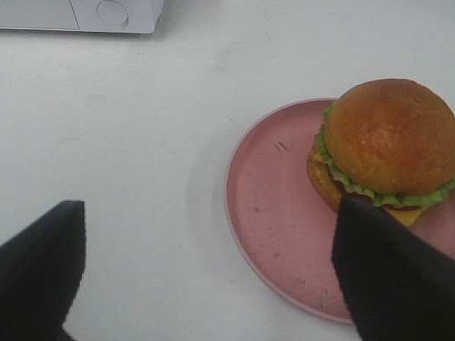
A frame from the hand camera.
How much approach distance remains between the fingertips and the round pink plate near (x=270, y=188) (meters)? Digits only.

0.248

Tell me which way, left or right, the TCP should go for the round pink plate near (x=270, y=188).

right

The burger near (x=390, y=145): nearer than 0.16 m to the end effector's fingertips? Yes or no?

No.

